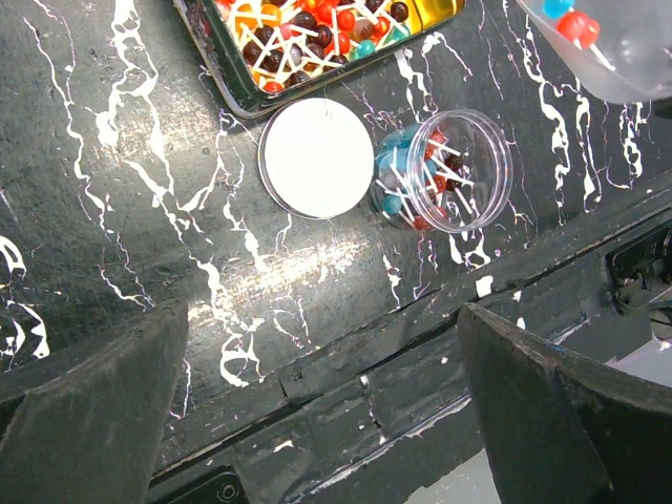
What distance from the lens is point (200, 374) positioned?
0.972 ft

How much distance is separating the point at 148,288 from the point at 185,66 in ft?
0.46

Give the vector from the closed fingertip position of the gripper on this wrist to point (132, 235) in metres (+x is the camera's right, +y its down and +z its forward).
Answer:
(-0.119, -0.029, 0.126)

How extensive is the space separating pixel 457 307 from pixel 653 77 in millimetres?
227

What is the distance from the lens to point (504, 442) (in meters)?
0.11

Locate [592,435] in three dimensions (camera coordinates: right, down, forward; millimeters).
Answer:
(43, 30, 75)

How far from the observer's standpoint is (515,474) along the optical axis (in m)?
0.10

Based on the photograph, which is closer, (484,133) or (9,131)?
(9,131)

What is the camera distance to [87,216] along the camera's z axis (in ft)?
0.86

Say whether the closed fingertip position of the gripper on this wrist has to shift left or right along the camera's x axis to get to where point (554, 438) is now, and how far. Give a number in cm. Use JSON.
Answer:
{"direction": "right", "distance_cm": 4.7}

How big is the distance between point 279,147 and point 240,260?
0.08 meters

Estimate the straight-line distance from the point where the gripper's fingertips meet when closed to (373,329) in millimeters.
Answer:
214

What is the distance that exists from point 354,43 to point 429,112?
86 mm

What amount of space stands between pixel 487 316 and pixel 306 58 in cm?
23.1

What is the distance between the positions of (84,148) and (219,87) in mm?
89

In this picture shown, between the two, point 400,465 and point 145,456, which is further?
point 400,465

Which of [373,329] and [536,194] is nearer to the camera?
[373,329]

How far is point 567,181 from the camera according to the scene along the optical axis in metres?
0.44

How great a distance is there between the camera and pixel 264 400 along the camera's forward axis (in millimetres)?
323

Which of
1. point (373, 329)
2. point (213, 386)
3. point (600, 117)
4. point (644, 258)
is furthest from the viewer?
point (644, 258)

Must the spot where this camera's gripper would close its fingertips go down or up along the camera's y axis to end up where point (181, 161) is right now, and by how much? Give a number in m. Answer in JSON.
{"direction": "up", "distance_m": 0.077}

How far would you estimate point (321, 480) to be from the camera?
34.0 centimetres

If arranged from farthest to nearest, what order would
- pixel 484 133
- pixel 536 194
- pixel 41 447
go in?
pixel 536 194 > pixel 484 133 > pixel 41 447

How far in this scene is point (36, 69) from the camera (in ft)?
0.82

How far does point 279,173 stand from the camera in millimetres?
304

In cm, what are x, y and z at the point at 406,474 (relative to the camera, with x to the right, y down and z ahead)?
(5.8, 18.3, 37.1)

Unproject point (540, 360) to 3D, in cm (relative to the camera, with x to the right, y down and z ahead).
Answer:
(4.3, 2.3, 9.5)
